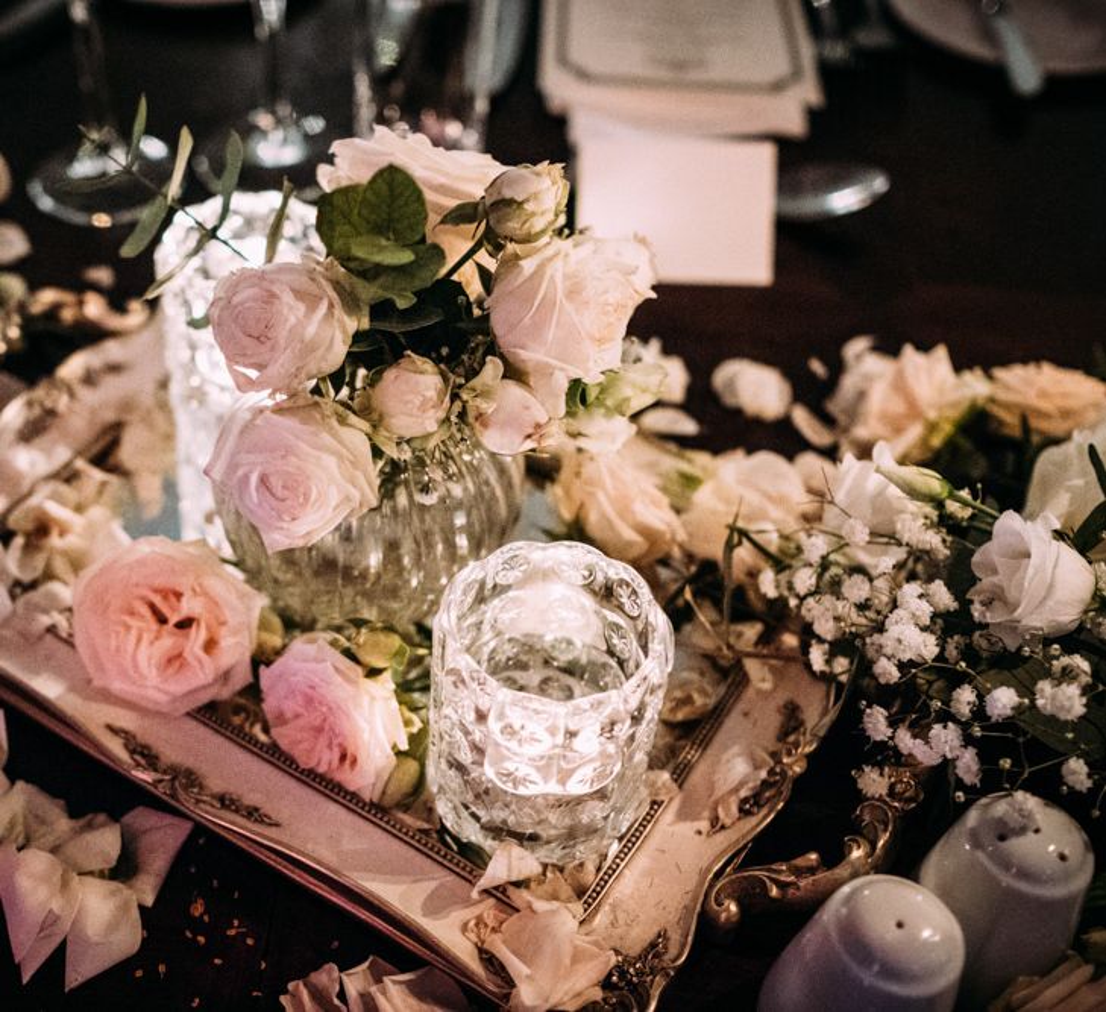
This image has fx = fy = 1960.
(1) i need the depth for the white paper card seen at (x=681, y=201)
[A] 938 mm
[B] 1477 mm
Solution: A
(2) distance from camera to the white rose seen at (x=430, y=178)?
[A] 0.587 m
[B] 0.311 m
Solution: A
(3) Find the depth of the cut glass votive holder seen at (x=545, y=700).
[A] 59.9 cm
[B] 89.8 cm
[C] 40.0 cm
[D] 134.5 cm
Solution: A
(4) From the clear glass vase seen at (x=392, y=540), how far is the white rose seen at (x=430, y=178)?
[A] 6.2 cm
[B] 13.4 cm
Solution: B
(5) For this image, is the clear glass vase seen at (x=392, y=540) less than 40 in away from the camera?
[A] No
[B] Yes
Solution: B
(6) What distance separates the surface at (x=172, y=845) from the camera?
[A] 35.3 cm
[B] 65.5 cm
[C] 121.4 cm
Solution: B
